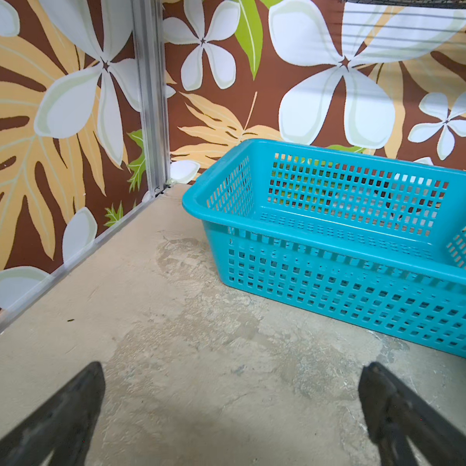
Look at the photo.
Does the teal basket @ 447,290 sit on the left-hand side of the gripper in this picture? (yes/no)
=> no
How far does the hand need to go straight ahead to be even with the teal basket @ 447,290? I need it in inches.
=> 3.7 in
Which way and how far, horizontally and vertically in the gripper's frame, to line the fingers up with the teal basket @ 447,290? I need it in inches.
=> 6.3 in to the right / 1.5 in down
